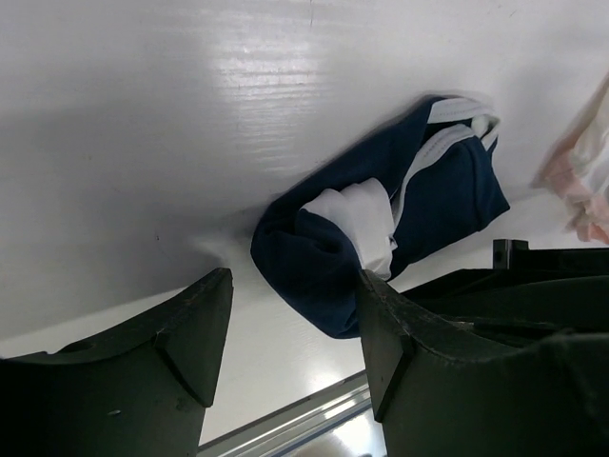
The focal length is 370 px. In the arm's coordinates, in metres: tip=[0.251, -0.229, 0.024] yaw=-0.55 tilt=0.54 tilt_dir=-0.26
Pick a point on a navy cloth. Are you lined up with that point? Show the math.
Navy cloth: at (303, 254)
Going straight down, the gripper lands at: (292, 274)
Error right in the picture: about 0.004 m
Error up in the picture: about 0.013 m
Picture right, in the arm's axes = (cos(yaw), sin(yaw)) = (cos(-0.55), sin(-0.55)) = (0.853, -0.523)
Picture up, in the arm's axes = (-sin(yaw), cos(yaw)) = (0.523, 0.853)
Move = error right * picture right + error up * picture up = 0.004 * (0.853, -0.523) + 0.013 * (0.523, 0.853) = (0.010, 0.009) m
Target = tip + move = (0.251, -0.229) + (0.010, 0.009) = (0.261, -0.220) m
Distance to move = sqrt(0.010^2 + 0.009^2) = 0.013 m
Lined up (within 0.02 m)? 0.013 < 0.02, so yes
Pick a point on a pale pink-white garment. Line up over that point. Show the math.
Pale pink-white garment: at (576, 171)
Going straight down, the gripper lands at: (292, 274)
Error right in the picture: about 0.199 m
Error up in the picture: about -0.014 m (measured parallel to the ground, though from here the point appears above the landing spot)
Picture right, in the arm's axes = (cos(yaw), sin(yaw)) = (cos(-0.55), sin(-0.55)) = (0.853, -0.523)
Picture up, in the arm's axes = (-sin(yaw), cos(yaw)) = (0.523, 0.853)
Move = error right * picture right + error up * picture up = 0.199 * (0.853, -0.523) + (-0.014) * (0.523, 0.853) = (0.162, -0.116) m
Target = tip + move = (0.251, -0.229) + (0.162, -0.116) = (0.413, -0.345) m
Distance to move = sqrt(0.162^2 + (-0.116)^2) = 0.199 m
Lined up before moving (within 0.02 m)? 0.199 >= 0.02, so no
